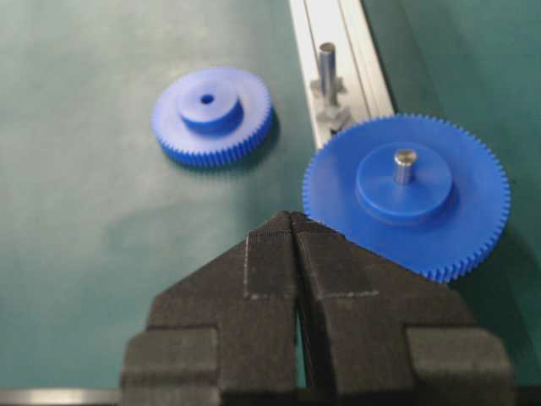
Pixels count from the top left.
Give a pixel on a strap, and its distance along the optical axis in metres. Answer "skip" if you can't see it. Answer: skip
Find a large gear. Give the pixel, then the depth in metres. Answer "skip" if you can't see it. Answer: (406, 191), 0.298 metres
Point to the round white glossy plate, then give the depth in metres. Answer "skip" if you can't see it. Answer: skip
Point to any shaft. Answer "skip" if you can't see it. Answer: (327, 63)
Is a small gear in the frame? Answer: Yes
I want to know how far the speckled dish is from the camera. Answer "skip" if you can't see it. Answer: skip
